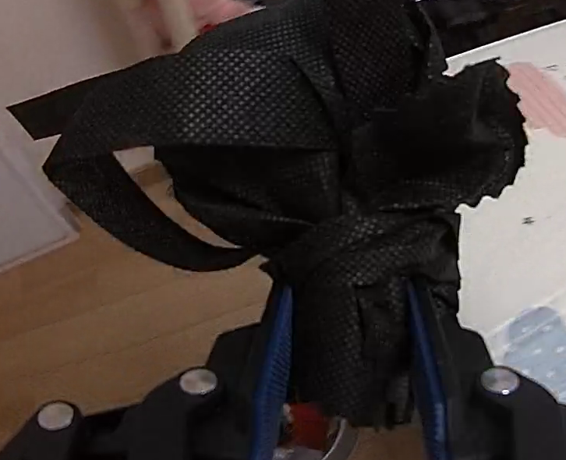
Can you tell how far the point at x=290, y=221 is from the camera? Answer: ~108 millimeters
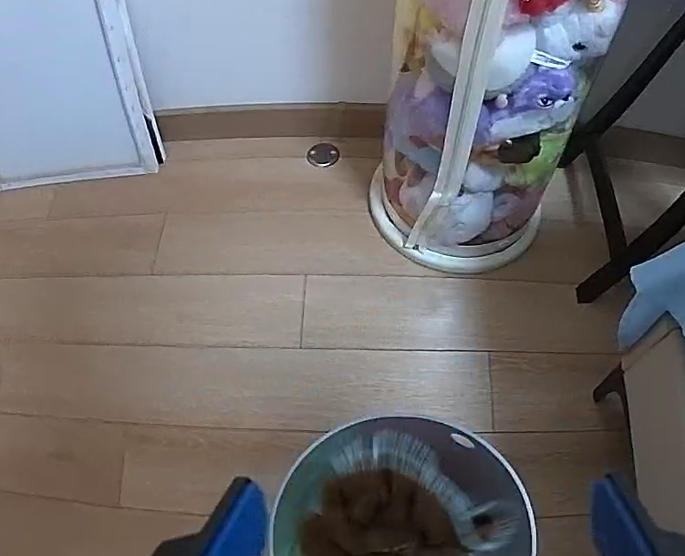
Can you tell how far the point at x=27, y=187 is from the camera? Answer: ~994 millimeters
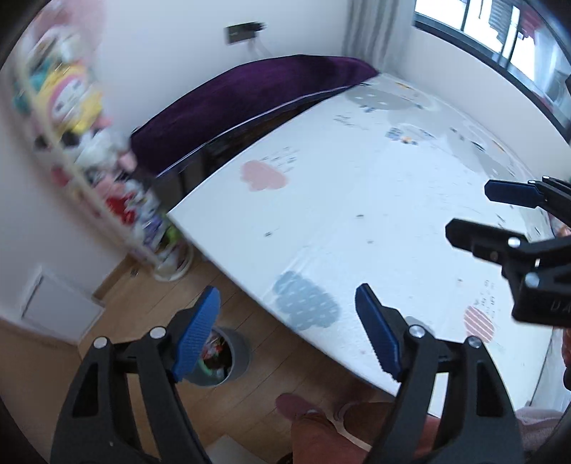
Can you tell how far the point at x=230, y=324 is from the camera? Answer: ~876 millimeters
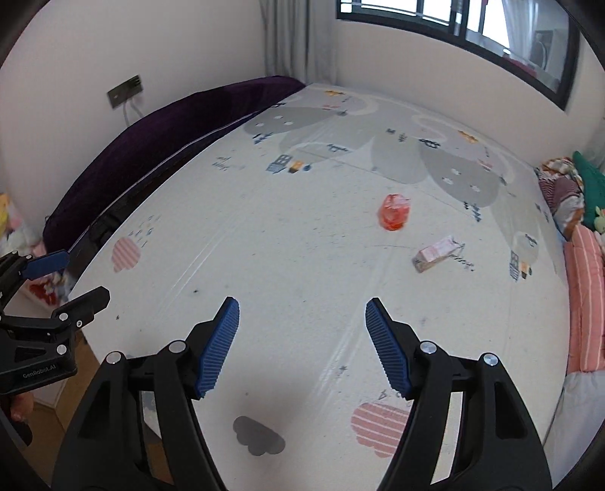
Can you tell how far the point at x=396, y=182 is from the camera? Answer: ~652 millimeters
